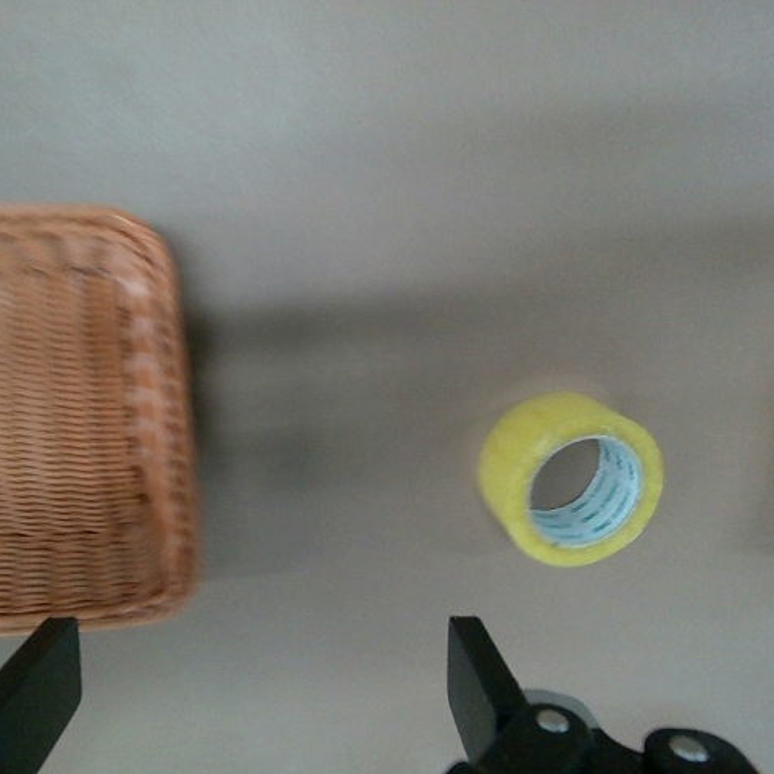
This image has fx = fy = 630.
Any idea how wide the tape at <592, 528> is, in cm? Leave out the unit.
12.6

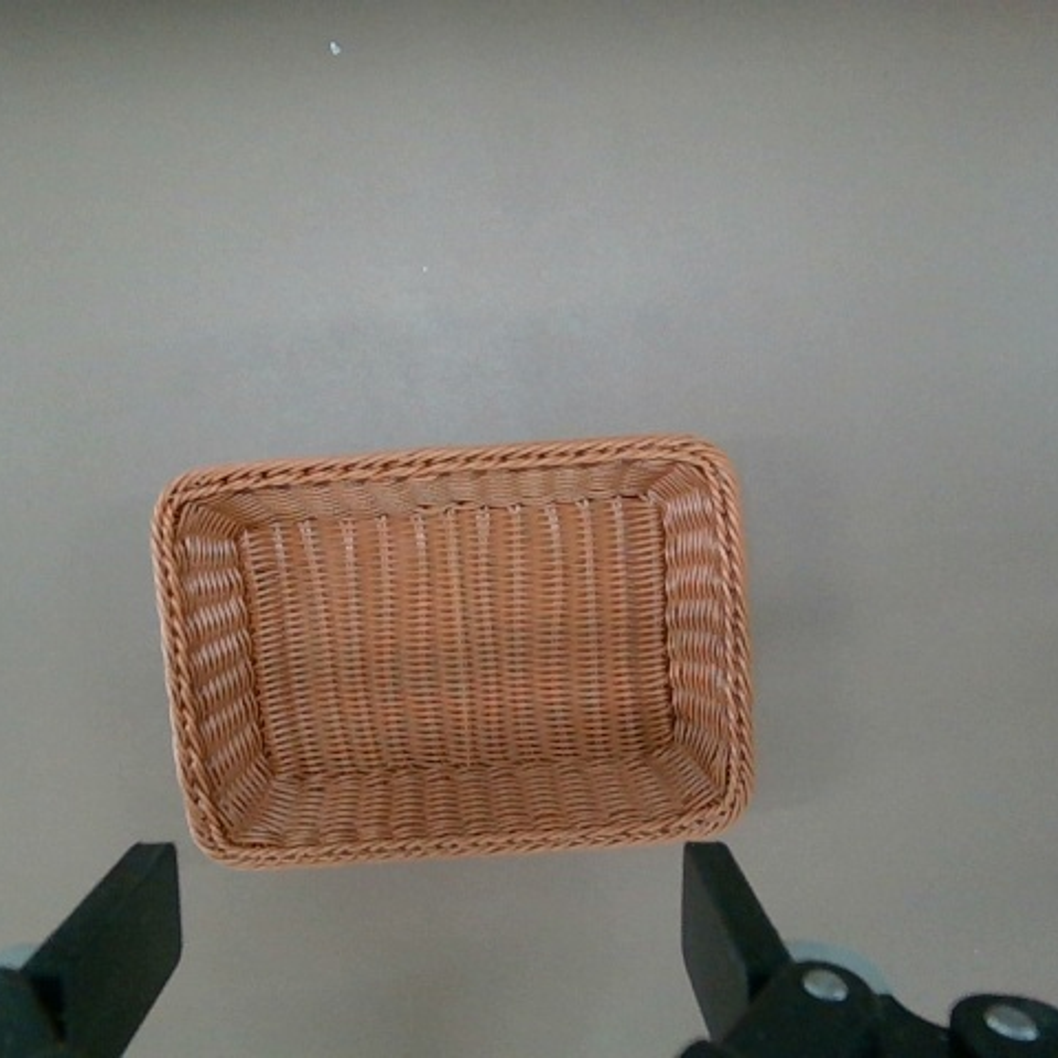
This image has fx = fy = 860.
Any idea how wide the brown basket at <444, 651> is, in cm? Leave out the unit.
23.8

